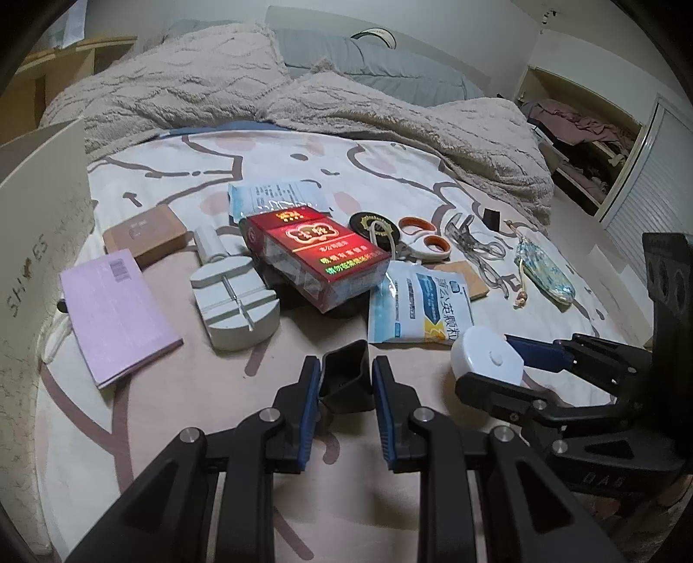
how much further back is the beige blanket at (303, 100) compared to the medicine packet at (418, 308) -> roughly 22.3 centimetres
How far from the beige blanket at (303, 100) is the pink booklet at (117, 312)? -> roughly 48.4 centimetres
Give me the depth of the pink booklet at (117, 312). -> roughly 12.0 centimetres
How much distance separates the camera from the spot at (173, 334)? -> roughly 13.7 centimetres
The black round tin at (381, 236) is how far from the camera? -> roughly 22.7 centimetres
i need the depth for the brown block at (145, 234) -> roughly 17.6 centimetres
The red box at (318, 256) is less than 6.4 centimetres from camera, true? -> no
